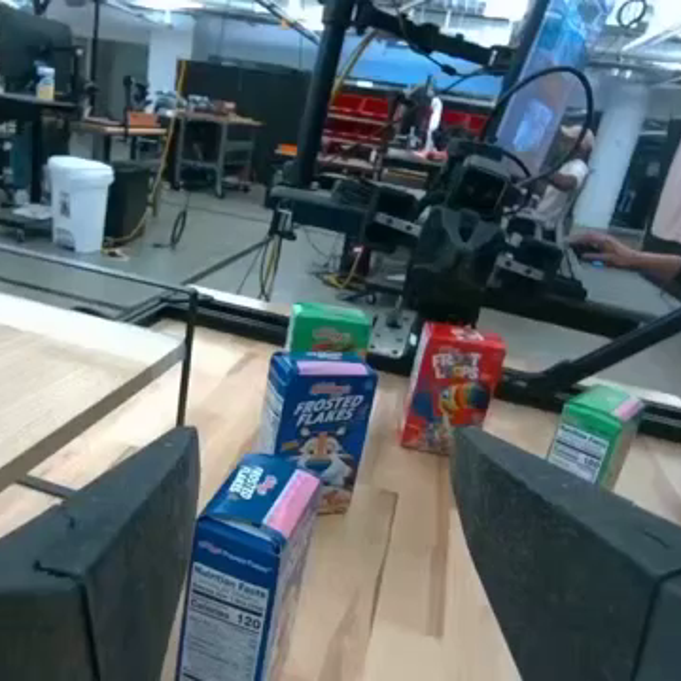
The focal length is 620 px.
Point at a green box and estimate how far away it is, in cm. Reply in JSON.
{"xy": [328, 328], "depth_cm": 56.7}
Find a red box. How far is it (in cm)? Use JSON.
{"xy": [462, 352], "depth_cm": 56.7}
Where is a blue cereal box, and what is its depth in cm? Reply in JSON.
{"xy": [256, 519], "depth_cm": 26.4}
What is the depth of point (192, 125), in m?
5.253
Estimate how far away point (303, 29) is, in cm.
484.1
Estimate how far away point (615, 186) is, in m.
4.770
